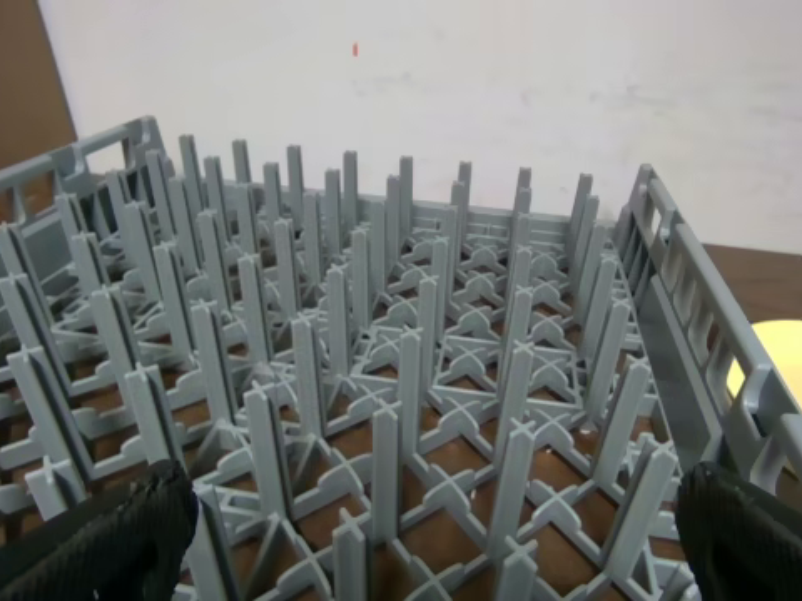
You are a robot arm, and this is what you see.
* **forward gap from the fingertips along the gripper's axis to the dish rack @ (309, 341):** 16.1 centimetres
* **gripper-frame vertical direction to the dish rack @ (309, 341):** down
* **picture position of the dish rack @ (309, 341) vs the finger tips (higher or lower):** higher
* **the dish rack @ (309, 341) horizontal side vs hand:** left
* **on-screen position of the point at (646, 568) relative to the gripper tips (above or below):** below
